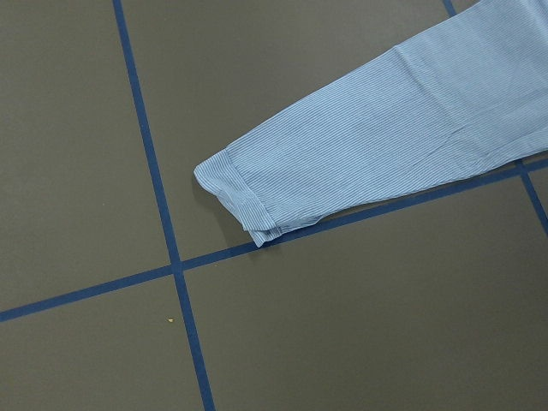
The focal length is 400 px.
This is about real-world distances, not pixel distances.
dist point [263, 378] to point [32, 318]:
23.9cm
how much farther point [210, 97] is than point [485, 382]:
6.2cm
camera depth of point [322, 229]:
43.0cm
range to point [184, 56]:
47.1cm
